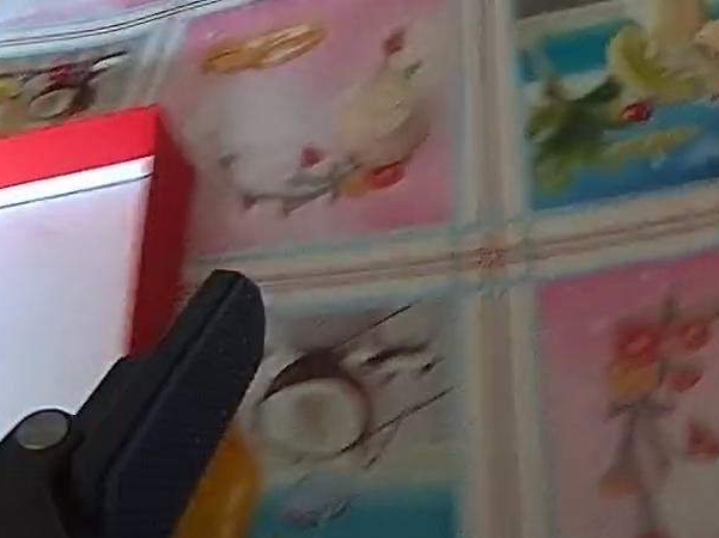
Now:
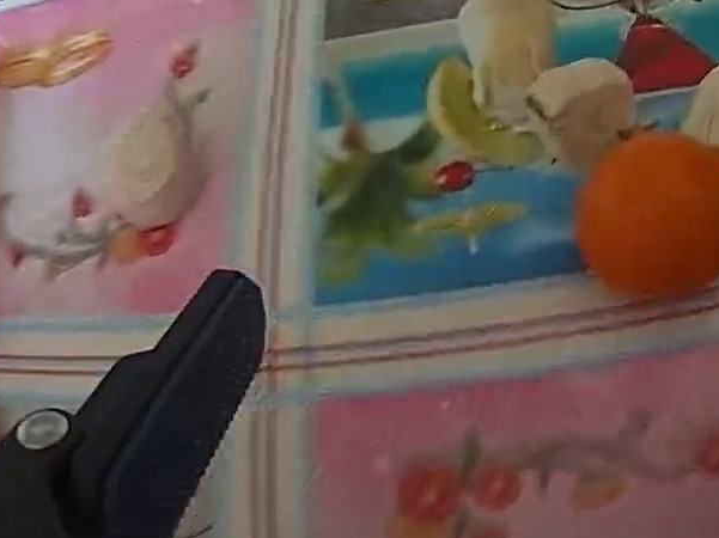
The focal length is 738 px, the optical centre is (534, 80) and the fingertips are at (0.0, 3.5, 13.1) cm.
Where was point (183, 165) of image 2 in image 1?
[408, 117]
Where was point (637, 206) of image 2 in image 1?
out of view
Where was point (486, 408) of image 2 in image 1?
[679, 276]
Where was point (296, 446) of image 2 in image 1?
[524, 317]
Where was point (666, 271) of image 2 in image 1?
out of view
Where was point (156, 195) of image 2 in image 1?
[387, 141]
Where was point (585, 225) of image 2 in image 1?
out of view
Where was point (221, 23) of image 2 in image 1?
[424, 11]
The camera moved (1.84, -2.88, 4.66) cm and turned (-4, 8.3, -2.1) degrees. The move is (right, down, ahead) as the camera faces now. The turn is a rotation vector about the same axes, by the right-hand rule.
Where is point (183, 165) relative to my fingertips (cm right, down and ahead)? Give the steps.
Same point in image 1: (408, 117)
Lens distortion: too large to triangulate
Depth ≈ 16.5 cm
Right of the camera ≈ -8.6 cm
Down from the camera ≈ 2.1 cm
Offset = (right, down, depth) − fingertips = (-8.6, 2.1, 16.5) − (0.0, 3.5, 13.1) = (-8.6, -1.4, 3.4) cm
Between the fingers? no
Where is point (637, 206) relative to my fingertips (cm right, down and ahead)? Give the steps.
Same point in image 1: out of view, so can't triangulate
Depth ≈ 13.6 cm
Right of the camera = (x − centre x) × depth ÷ focal length = (637 − 534) × 13.6 ÷ 738 = 1.9 cm
Down from the camera = (y − centre y) × depth ÷ focal length = (206 − 80) × 13.6 ÷ 738 = 2.3 cm
Offset = (right, down, depth) − fingertips = (1.9, 2.3, 13.6) − (0.0, 3.5, 13.1) = (1.9, -1.2, 0.5) cm
Between the fingers? maybe
